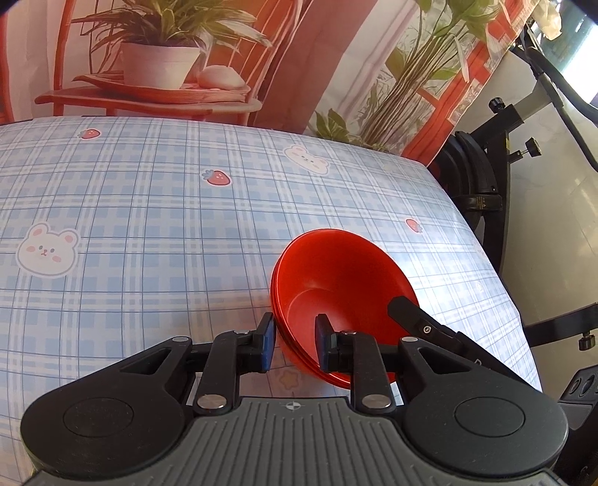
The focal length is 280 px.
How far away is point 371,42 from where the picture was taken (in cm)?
41.7

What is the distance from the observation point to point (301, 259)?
0.635ft

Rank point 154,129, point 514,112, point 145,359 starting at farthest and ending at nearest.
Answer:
point 514,112
point 154,129
point 145,359

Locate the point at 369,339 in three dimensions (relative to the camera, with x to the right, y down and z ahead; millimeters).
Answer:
(28, 31, 95)

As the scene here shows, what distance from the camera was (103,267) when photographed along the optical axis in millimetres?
187

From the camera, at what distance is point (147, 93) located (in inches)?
15.57

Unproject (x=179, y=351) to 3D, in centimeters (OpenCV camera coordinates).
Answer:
(-3.8, 3.3, 8.4)

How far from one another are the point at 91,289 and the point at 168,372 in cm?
15.8

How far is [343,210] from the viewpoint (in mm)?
335

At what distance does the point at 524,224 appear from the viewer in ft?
2.470

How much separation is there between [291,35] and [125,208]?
408mm

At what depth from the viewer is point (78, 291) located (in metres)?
0.167

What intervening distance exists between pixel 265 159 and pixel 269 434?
1.081 ft

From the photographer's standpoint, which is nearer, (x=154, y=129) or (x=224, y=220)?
(x=224, y=220)

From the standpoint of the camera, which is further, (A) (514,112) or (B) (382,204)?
(A) (514,112)

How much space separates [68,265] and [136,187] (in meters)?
0.106

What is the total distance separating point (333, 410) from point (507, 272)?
3.594ft

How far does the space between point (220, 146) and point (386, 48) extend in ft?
1.344

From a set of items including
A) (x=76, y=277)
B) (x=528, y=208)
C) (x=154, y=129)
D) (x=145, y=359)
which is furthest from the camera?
(x=528, y=208)

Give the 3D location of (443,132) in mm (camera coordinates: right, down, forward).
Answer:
(410, -328, 630)

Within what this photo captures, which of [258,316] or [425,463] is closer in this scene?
[425,463]

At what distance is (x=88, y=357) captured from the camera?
14.6 centimetres

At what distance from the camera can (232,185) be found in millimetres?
290
